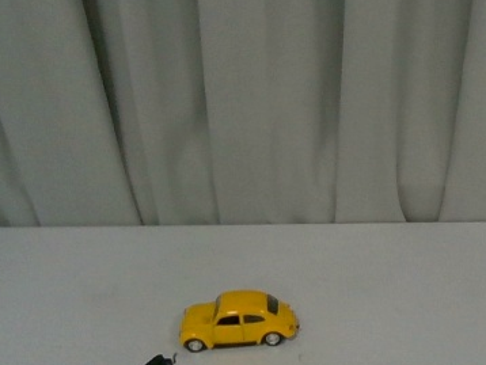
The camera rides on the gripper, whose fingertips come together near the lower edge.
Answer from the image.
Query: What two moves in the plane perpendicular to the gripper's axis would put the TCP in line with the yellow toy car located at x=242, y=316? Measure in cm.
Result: left 7.9 / down 21.2
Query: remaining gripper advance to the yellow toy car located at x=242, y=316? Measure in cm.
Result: 28.0
